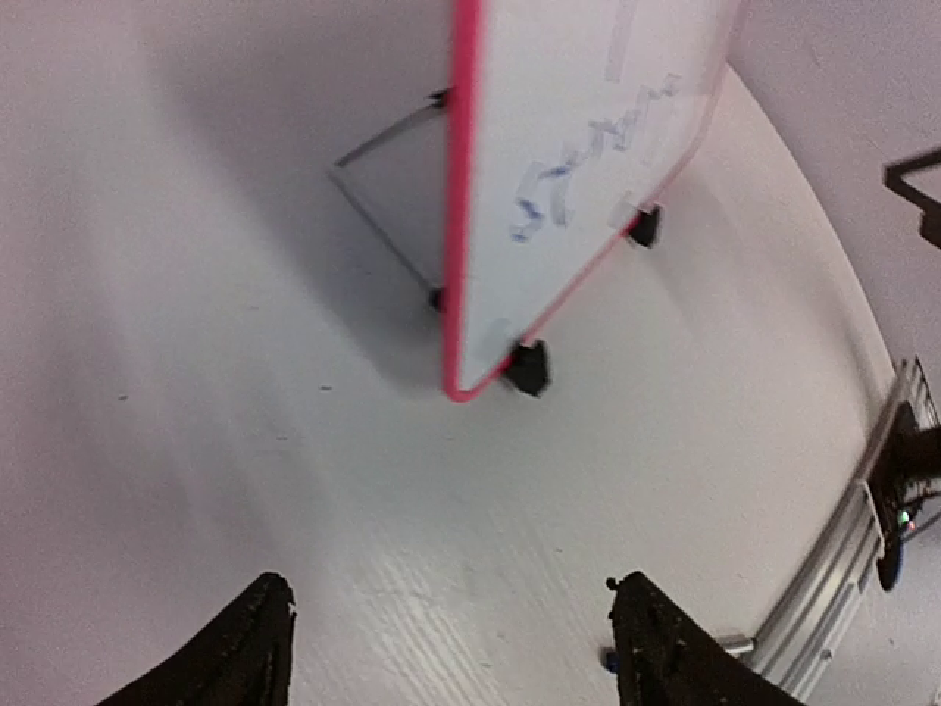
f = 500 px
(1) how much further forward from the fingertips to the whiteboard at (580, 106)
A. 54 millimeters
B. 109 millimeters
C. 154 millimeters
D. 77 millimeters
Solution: B
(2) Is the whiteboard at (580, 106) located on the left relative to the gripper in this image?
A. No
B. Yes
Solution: A
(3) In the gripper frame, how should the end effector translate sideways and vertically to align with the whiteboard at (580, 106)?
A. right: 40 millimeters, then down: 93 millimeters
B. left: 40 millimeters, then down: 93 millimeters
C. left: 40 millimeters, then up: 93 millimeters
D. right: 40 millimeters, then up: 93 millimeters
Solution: D
